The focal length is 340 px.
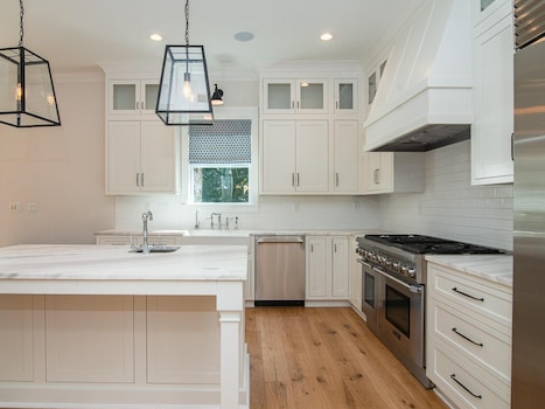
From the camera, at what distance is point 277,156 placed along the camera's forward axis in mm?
4321

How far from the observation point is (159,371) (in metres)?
2.05

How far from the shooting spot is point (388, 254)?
2.91 metres

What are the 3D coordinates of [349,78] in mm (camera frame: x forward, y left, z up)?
(4377, -947, 1568)

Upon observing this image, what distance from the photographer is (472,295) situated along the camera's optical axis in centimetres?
194

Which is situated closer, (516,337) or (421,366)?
(516,337)

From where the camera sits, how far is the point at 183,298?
6.69ft

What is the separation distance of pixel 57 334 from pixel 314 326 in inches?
93.8

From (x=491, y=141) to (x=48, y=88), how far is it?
2872mm

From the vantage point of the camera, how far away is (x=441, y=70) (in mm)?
2333

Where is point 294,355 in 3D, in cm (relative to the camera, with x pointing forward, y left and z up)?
(287, -18, -127)

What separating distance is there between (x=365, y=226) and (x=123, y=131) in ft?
11.2

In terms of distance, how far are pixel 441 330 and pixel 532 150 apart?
137 centimetres

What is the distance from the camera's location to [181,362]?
2.05 metres

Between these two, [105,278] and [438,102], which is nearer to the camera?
[105,278]

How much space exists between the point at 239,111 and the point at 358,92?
1.53 m

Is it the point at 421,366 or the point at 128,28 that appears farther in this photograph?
the point at 128,28

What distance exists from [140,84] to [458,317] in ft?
13.4

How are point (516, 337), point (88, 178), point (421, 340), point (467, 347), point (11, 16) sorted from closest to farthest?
point (516, 337) → point (467, 347) → point (421, 340) → point (11, 16) → point (88, 178)

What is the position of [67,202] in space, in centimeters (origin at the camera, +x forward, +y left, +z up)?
(448, 282, 2)

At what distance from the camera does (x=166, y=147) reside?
167 inches

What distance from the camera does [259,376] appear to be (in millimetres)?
2498

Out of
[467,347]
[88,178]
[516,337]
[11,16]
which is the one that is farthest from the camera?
[88,178]
